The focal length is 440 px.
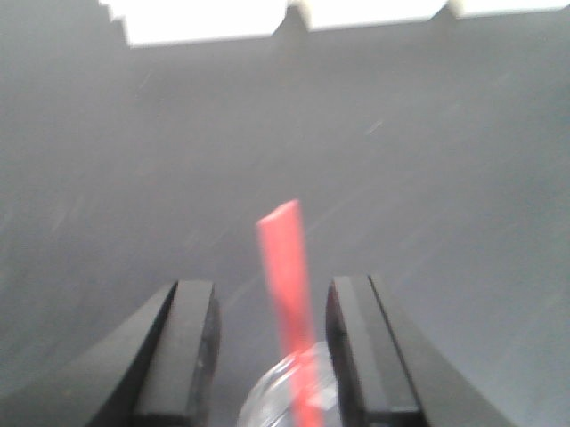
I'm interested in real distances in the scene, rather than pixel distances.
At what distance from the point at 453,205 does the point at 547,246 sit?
0.060 m

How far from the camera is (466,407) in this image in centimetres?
6.8

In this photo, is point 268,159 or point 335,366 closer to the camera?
point 335,366

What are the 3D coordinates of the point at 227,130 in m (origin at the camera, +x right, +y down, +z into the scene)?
(-0.034, -0.048, 0.330)

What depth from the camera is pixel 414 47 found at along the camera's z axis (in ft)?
1.335

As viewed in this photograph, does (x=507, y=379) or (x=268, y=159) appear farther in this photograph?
(x=268, y=159)

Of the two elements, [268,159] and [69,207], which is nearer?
[69,207]

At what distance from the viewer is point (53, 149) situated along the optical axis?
31.1 centimetres

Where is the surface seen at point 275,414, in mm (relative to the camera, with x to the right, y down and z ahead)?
(1, 102, 206)

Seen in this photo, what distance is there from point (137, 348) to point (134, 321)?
0.041 feet

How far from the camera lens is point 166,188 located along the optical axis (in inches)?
11.57

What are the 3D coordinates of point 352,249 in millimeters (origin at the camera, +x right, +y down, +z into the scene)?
(49, 34, 270)

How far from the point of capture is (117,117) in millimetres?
333

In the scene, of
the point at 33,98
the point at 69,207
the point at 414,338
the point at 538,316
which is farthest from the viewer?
the point at 33,98

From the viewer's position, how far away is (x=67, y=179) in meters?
0.295

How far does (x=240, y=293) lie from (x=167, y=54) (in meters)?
0.233

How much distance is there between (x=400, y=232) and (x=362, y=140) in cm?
8.3

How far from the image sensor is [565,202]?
0.300 metres

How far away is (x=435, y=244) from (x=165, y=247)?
166mm

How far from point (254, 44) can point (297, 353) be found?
0.293 meters

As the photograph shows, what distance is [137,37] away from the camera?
37.4 centimetres

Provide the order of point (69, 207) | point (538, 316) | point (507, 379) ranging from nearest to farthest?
point (507, 379) < point (538, 316) < point (69, 207)

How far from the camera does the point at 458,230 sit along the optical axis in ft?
0.926
